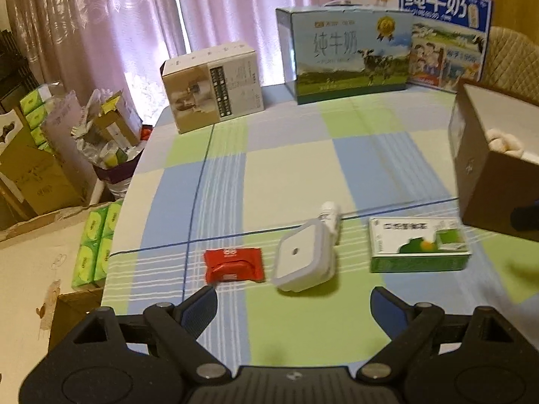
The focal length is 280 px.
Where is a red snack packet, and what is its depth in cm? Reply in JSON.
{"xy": [231, 263], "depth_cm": 29.2}
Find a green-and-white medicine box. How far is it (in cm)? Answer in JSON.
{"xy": [403, 245], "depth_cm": 28.0}
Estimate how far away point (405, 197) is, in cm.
36.4
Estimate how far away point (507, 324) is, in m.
0.070
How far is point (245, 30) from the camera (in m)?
1.175
